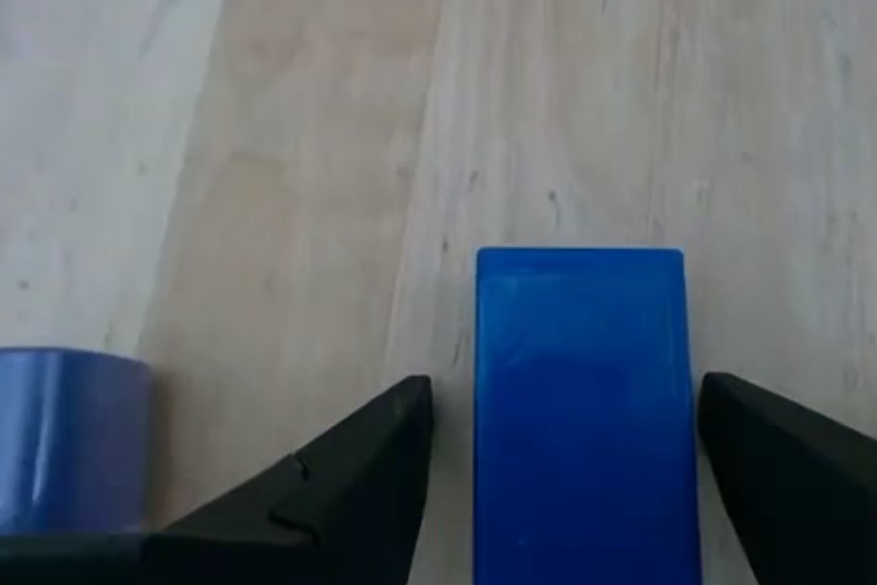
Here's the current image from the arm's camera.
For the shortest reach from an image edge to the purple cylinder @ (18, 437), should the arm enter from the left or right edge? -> left
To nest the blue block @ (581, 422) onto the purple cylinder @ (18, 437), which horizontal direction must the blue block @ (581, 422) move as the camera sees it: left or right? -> left
